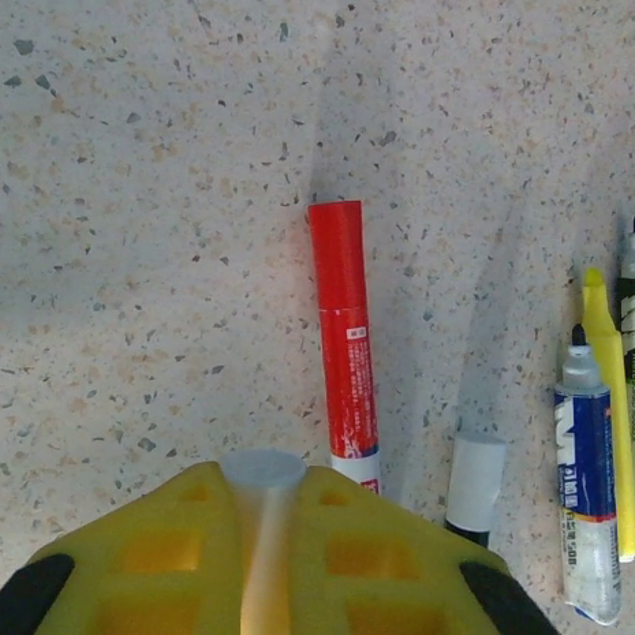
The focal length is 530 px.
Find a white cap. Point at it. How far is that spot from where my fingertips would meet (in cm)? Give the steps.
Where the fingertips would meet: at (263, 501), depth ≈ 9.3 cm
White cap: at (480, 454), depth ≈ 18.0 cm
Forward = object depth − fingertip depth = 18.0 − 9.3 = 8.7 cm
Right of the fingertips ≈ 7.5 cm
Down from the fingertips ≈ 1.6 cm
Distance = √(forward² + right² + down²) = √(8.7² + 7.5² + 1.6²) = 11.6 cm
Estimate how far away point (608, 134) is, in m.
0.22
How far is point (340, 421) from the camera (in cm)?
15.8
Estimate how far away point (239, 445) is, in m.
0.16
